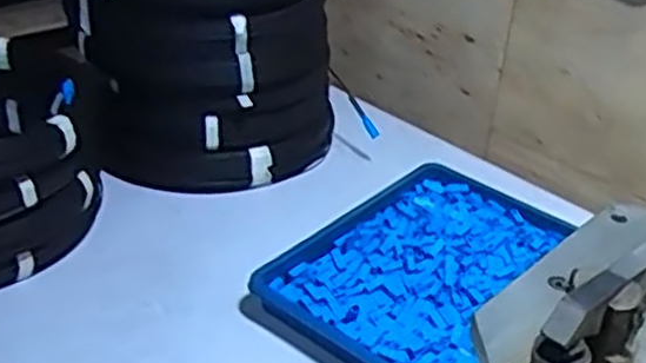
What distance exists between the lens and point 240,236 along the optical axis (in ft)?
2.974

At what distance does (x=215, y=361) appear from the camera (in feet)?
2.460

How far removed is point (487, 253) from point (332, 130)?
0.959ft

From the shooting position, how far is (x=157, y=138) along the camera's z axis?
930 millimetres

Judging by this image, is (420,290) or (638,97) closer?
(420,290)

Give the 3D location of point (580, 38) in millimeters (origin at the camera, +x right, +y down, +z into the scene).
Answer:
(329, -182, 1021)

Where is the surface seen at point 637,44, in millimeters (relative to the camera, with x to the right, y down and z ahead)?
(383, -167, 967)

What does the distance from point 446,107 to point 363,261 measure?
474mm

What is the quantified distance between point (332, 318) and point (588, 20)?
0.515 meters

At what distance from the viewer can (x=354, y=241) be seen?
2.851 feet

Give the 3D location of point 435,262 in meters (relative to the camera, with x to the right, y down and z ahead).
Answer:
(0.119, 0.084, 0.858)

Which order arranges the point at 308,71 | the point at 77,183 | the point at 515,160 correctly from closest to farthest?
the point at 77,183, the point at 308,71, the point at 515,160

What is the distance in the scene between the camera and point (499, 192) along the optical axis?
95.6cm

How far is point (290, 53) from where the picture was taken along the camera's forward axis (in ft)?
3.000

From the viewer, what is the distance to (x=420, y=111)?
128.4 cm

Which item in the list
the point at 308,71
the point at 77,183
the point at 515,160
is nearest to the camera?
the point at 77,183

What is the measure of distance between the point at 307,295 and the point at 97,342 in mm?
192

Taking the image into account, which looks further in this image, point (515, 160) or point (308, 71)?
point (515, 160)

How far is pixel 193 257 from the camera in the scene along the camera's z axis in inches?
34.25

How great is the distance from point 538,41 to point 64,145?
618 millimetres

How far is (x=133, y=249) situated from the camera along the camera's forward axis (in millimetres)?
872

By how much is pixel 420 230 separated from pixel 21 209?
1.285 feet
